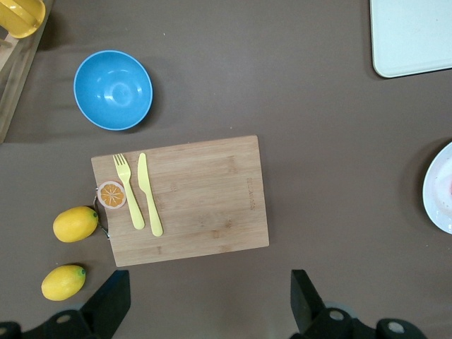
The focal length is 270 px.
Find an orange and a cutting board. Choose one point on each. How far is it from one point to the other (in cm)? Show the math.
Orange: pixel (110, 192), depth ~ 54.4 cm
Cutting board: pixel (206, 183), depth ~ 55.2 cm
Offset across the image ~ 19.2 cm
Depth offset = 55.2 - 54.4 = 0.8 cm
Straight-line distance = sqrt(offset across the image**2 + depth offset**2) = sqrt(19.2**2 + 0.8**2) = 19.2 cm
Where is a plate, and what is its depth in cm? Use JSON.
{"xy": [436, 190], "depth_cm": 58.5}
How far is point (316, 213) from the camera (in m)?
0.59
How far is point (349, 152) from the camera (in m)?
0.57
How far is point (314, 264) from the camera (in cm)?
61.1
